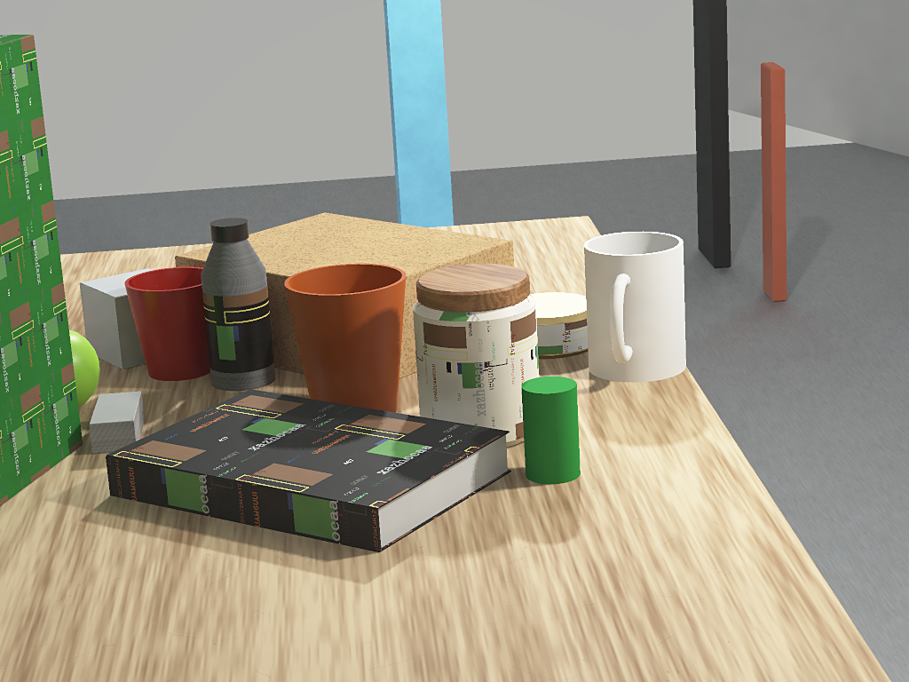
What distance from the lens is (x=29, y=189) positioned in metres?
1.337

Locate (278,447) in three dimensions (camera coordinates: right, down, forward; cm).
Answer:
(-12.0, 7.2, 130.6)

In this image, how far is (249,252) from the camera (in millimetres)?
1514

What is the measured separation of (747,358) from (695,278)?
66.2 cm

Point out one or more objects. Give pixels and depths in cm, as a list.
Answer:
- mug [635, 306]: 147.4 cm
- cup [350, 332]: 140.0 cm

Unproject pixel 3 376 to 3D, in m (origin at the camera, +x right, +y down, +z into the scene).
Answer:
(-0.309, 0.024, 1.310)

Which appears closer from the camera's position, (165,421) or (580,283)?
(165,421)

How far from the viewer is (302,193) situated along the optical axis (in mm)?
5854

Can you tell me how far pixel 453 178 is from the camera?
19.449 feet

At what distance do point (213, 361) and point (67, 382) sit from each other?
0.163 meters

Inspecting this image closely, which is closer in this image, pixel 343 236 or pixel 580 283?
pixel 343 236

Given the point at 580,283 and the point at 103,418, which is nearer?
the point at 103,418

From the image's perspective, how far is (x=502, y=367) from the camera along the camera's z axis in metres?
1.343

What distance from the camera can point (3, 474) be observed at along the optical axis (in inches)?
51.72

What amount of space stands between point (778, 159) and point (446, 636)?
3.361m

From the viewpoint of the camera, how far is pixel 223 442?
132.1 cm

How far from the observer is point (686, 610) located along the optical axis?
108.9 cm

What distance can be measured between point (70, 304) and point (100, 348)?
20.2 centimetres
